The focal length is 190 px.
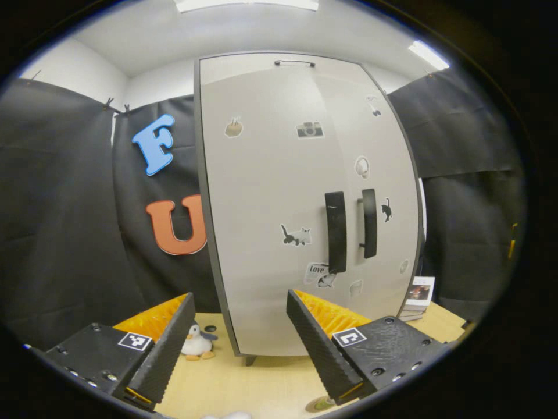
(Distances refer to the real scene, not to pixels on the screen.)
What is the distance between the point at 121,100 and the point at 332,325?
1.590m

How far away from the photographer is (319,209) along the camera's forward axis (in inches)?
12.64

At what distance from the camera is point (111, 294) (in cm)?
47.7

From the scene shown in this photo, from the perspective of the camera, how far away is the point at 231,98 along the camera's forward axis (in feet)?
1.003

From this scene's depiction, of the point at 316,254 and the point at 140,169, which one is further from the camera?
the point at 140,169

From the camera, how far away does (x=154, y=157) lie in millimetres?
738

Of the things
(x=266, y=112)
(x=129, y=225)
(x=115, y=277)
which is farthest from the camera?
(x=129, y=225)

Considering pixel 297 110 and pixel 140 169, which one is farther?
pixel 140 169

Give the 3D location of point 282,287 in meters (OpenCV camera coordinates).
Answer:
(0.013, 0.167, 0.326)

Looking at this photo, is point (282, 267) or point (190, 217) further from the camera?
point (190, 217)

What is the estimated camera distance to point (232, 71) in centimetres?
30.8

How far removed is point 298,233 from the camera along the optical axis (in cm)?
32.1

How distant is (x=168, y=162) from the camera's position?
0.760 m

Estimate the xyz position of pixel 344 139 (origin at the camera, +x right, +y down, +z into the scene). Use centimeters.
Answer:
(13.4, -15.1, 32.3)

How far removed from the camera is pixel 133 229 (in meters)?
0.717

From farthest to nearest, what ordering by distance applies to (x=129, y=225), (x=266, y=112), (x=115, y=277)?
(x=129, y=225), (x=115, y=277), (x=266, y=112)

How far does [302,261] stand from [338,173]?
0.624 ft

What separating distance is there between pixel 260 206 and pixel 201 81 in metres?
0.351

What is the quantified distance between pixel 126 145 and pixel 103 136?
0.160m

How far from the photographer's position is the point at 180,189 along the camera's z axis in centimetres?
79.2

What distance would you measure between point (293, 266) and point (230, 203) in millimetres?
170

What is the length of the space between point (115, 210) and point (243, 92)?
0.820 meters

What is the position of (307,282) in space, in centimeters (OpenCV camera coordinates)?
(5.9, 15.6, 32.8)
